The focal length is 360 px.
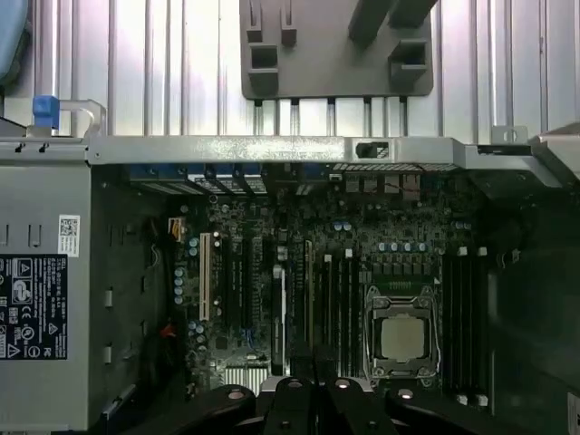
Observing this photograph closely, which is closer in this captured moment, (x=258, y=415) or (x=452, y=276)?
(x=258, y=415)

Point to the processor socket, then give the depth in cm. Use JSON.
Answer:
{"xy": [401, 338], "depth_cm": 35.9}

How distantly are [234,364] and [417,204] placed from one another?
24.9 cm

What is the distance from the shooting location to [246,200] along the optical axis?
0.368m

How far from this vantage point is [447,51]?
39.5cm

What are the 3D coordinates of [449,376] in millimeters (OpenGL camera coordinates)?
(165, -157, -364)

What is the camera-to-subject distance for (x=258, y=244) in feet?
1.201

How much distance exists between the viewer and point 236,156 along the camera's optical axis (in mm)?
217

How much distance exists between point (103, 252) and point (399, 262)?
0.271m

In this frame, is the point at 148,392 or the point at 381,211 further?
the point at 381,211

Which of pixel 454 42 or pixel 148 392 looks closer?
pixel 148 392

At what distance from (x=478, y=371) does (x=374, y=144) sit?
28.5 cm

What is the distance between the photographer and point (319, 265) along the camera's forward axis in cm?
36.6

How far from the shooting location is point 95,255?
0.227m

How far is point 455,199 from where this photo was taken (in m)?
0.372

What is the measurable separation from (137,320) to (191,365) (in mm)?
97

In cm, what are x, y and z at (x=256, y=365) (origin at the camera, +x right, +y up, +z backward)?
(-3.3, -14.4, -36.2)

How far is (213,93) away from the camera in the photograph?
0.388 m
